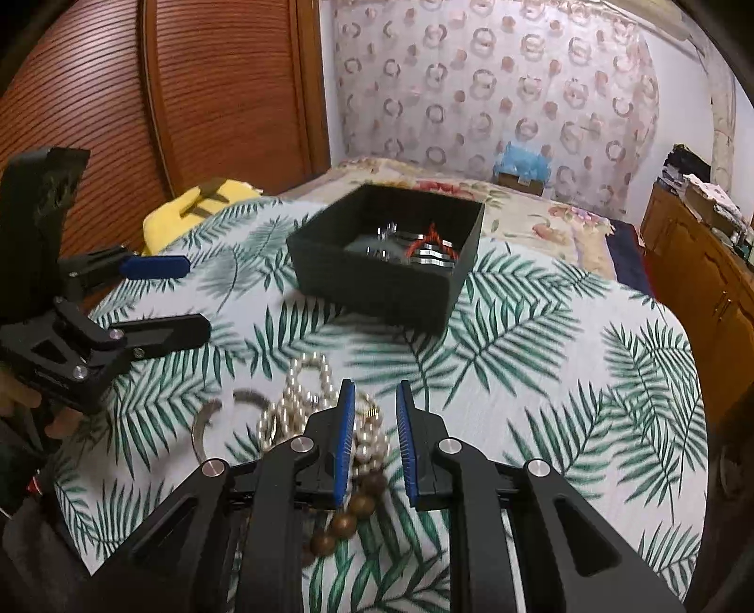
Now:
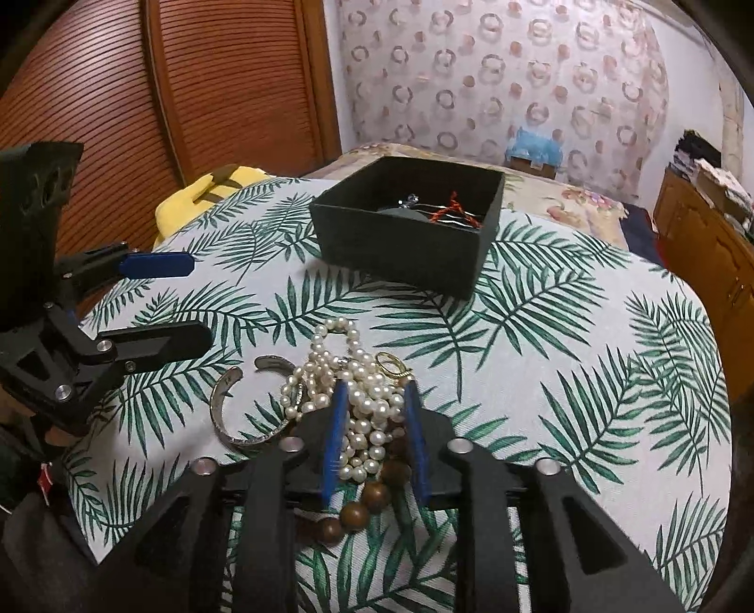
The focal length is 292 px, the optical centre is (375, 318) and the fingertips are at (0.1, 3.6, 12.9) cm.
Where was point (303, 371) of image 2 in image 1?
[278, 406]
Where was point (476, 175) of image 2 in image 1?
[455, 207]
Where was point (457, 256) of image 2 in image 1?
[428, 296]
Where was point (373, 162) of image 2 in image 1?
[353, 190]
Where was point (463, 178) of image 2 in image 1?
[441, 210]
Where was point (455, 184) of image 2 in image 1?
[434, 214]
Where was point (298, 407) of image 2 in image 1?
[272, 442]
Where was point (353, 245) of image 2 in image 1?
[329, 279]
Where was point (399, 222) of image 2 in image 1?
[372, 262]
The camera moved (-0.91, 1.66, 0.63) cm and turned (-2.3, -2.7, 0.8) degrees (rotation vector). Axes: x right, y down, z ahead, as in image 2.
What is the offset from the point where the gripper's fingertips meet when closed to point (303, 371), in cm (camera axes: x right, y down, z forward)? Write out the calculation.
Match in image 1: (278, 406)
Lens distortion: too large to triangulate
Depth: about 15.2 cm
Right of the camera: about -3.9 cm
Down from the camera: about 2.9 cm
From the fingertips = (right, down, depth) - fingertips = (-3.9, 2.9, 15.2) - (0.1, 3.6, 12.9) = (-4.0, -0.7, 2.3) cm
Between the fingers? no
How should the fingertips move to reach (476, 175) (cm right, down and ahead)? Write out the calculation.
Match in image 1: (455, 207)
Lens distortion: too large to triangulate
Depth: about 23.7 cm
Right of the camera: about 9.4 cm
Down from the camera: about -13.3 cm
From the fingertips = (right, down, depth) - fingertips = (9.4, -13.3, 23.7) - (0.1, 3.6, 12.9) = (9.3, -16.9, 10.8) cm
Between the fingers? no
